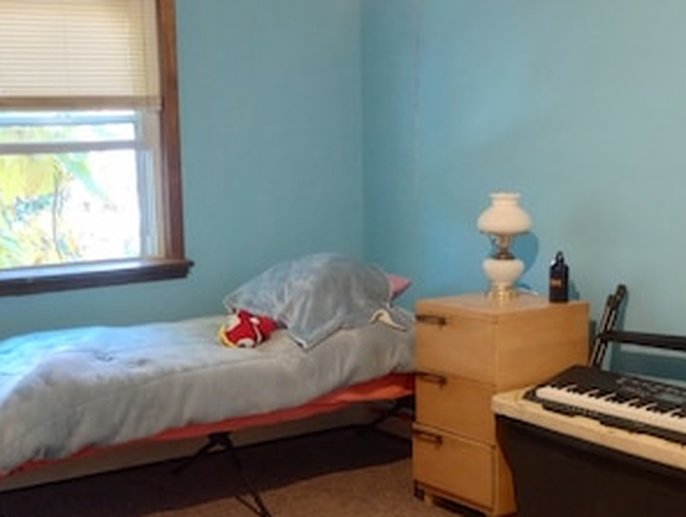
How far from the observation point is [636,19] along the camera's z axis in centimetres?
395

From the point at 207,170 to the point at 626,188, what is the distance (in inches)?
72.3

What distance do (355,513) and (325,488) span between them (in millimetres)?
329

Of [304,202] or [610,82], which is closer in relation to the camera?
[610,82]

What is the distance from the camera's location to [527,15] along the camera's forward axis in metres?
4.36

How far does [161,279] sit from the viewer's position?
476 cm

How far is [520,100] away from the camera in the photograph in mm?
4403

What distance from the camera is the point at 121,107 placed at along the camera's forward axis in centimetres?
468

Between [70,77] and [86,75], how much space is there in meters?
0.07

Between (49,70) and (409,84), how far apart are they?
5.09 ft

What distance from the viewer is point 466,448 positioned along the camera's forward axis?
391cm

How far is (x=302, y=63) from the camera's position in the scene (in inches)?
201

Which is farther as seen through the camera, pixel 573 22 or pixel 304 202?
pixel 304 202

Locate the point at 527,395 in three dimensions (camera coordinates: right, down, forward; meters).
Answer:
(0.63, 0.47, 3.70)

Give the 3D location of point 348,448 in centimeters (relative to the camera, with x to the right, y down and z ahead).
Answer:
(3, 86, 489)

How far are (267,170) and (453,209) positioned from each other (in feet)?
2.86

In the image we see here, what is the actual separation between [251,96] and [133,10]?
630 millimetres

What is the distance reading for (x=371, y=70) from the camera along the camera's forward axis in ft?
17.1

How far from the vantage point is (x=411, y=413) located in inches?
193

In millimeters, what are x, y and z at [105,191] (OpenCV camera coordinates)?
(-1013, -282, 4715)

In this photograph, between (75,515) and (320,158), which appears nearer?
(75,515)
